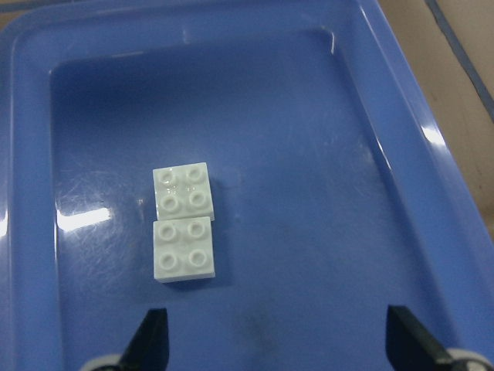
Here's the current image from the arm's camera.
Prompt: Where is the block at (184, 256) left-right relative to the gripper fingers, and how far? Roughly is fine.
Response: Left 0.05 metres.

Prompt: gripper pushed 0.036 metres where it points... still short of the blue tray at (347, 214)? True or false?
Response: True.

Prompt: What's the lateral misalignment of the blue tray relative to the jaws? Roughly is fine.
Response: Right 0.05 metres.

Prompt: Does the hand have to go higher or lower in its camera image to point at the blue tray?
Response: Up.

